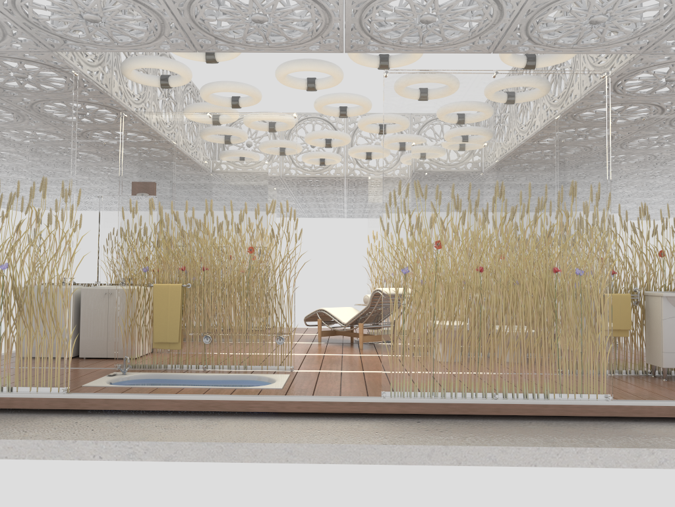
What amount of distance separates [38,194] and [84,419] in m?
1.81

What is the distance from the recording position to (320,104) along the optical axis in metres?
7.01

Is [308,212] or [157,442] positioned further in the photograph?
[308,212]

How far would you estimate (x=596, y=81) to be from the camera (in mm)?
4652

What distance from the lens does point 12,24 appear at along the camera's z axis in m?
4.37

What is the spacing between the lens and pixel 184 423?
14.4 ft

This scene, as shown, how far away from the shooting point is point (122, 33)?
176 inches

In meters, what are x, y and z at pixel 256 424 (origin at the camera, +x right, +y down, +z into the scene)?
(-0.61, 1.28, 4.38)

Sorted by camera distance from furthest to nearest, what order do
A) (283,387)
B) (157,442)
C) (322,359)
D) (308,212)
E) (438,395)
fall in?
(308,212), (322,359), (283,387), (438,395), (157,442)

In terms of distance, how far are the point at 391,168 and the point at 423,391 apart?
1772 millimetres

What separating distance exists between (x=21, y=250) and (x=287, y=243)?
236 centimetres

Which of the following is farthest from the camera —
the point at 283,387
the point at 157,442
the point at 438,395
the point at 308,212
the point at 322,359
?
the point at 308,212

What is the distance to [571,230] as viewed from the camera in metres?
4.61

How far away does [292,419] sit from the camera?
4557 mm

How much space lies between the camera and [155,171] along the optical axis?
5.94 m

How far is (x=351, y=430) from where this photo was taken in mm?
4243

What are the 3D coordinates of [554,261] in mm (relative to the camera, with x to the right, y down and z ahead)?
(1709, 60, 4598)

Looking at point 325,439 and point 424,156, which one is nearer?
point 325,439

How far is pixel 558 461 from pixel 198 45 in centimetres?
407

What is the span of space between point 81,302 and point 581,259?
17.1ft

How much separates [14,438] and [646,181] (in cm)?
596

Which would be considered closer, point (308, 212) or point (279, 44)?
point (279, 44)

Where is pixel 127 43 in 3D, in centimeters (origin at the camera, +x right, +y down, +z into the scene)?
(-168, -168, 467)
